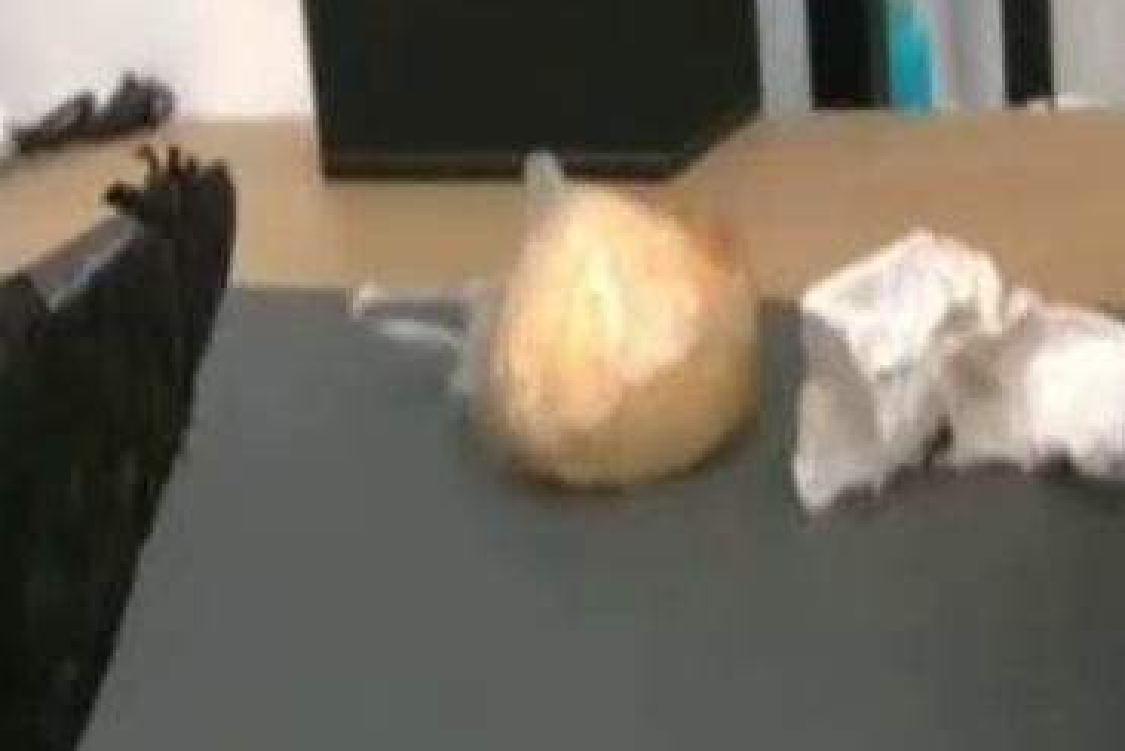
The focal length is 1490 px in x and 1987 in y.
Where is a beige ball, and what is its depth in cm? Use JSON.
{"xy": [626, 347], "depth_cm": 41.2}
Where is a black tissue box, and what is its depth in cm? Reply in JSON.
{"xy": [583, 35], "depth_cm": 70.5}
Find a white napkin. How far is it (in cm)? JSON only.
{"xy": [933, 347], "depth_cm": 38.6}
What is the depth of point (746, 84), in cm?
79.4
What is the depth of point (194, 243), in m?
0.120
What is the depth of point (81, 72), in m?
1.006
